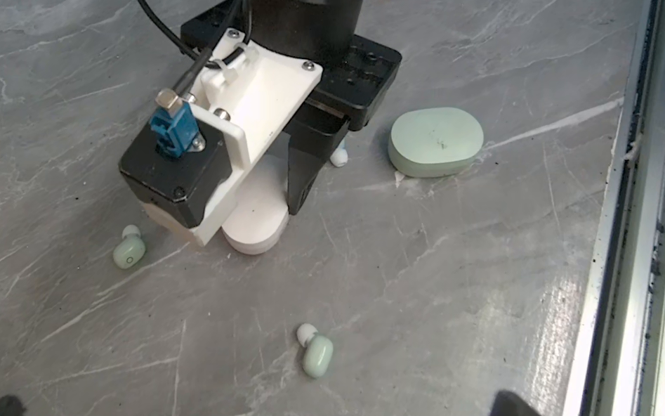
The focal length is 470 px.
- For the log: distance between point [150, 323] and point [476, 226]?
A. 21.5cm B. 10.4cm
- A.
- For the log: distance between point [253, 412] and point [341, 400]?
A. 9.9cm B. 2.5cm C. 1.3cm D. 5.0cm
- D.
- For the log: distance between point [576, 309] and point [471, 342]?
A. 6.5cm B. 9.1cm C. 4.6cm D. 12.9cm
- A.
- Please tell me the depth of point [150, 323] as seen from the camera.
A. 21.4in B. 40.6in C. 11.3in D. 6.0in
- C.
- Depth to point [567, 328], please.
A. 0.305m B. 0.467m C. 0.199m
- A.
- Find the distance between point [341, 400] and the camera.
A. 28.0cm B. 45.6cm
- A.
